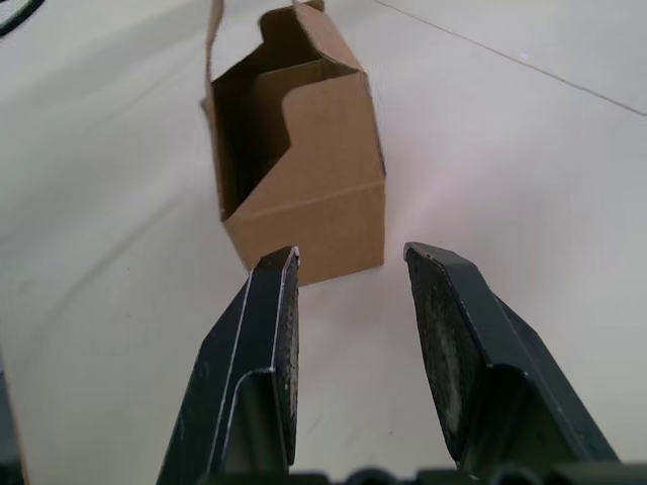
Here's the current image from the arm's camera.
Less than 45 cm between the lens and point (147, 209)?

Yes

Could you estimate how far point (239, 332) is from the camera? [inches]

~2.5 in

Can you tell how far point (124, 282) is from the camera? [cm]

~23.1 cm

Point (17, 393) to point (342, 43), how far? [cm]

~23.6 cm

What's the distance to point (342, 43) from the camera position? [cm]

~17.1 cm

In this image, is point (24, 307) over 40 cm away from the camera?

No

